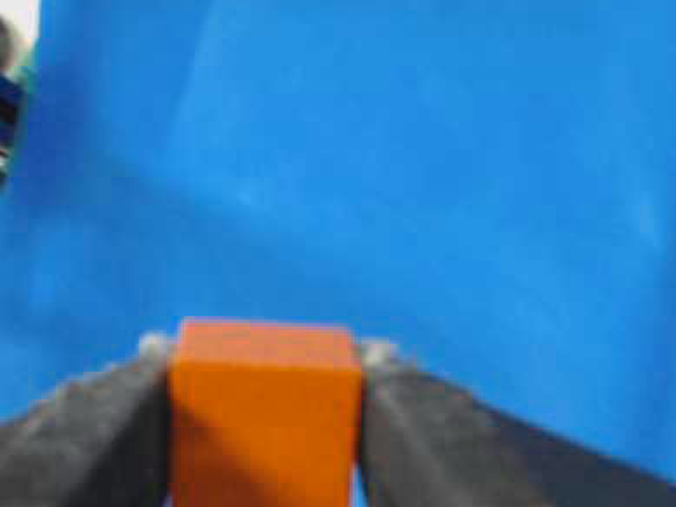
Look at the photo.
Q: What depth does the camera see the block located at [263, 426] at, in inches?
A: About 5.7 inches
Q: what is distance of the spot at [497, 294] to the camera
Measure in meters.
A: About 0.374 meters
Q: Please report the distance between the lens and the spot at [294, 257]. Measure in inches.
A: About 15.0 inches
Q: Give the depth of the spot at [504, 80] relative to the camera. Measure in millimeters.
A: About 384 millimeters
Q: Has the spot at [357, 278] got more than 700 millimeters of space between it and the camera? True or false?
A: False
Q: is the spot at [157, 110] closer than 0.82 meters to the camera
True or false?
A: True
